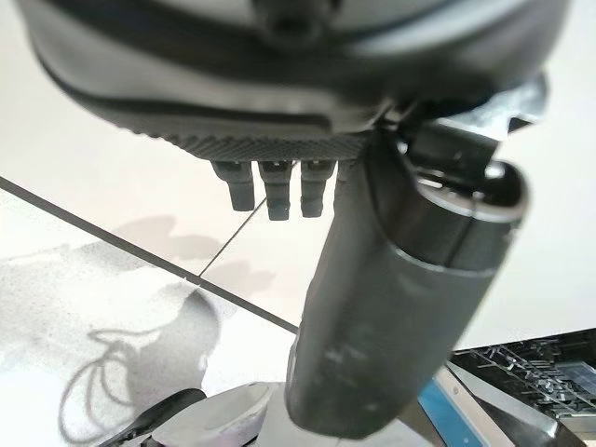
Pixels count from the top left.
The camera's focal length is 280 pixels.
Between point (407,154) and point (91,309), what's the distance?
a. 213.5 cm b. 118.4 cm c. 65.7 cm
c. 65.7 cm
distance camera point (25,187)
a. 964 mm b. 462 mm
b. 462 mm
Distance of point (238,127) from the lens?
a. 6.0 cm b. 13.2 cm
a. 6.0 cm
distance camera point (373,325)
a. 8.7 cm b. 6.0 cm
b. 6.0 cm
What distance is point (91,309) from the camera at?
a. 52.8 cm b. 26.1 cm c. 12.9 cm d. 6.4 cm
a. 52.8 cm
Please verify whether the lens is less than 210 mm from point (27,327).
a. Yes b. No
b. No
